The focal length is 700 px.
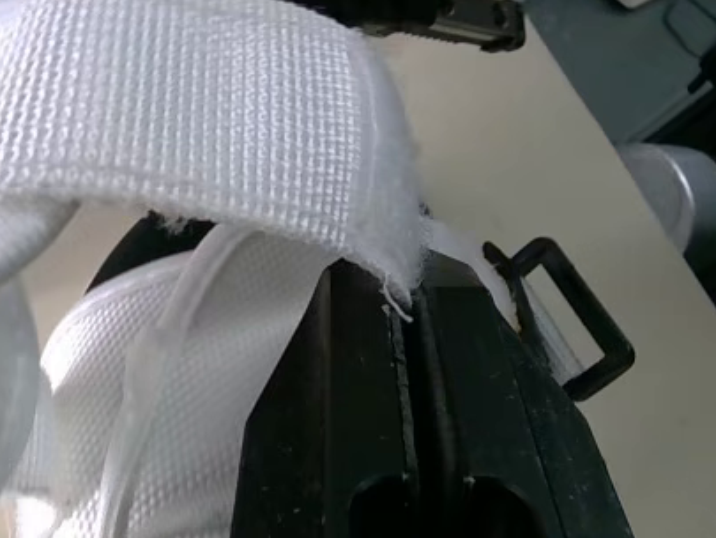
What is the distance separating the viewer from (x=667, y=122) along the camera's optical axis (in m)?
0.64

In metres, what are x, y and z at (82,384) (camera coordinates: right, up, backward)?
(-0.041, -0.017, -0.103)

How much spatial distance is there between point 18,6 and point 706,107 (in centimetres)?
63.6

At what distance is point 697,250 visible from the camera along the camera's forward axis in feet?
1.27

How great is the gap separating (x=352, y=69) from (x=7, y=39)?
0.04 meters

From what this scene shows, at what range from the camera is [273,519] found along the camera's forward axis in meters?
0.06

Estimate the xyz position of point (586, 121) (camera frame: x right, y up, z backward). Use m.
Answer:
(0.078, 0.051, -0.239)

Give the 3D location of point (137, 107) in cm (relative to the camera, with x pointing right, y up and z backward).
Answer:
(-2.1, 1.5, -6.4)

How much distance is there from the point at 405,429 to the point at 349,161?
2.7cm

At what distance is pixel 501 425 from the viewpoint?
0.06m

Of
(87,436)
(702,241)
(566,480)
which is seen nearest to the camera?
(566,480)

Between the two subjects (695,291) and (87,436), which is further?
(695,291)

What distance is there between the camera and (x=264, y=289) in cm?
10.9

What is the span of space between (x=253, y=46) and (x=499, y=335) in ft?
0.13

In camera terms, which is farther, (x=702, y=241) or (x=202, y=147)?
(x=702, y=241)

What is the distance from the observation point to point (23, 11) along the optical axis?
64 mm

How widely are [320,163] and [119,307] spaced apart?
0.06m

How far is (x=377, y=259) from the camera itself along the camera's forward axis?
0.242ft

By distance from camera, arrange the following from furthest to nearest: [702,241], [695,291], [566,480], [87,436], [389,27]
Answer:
1. [702,241]
2. [695,291]
3. [389,27]
4. [87,436]
5. [566,480]

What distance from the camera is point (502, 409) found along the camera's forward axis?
0.07 m

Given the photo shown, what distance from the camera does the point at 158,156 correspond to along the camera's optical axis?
0.211ft

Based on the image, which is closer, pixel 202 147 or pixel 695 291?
pixel 202 147
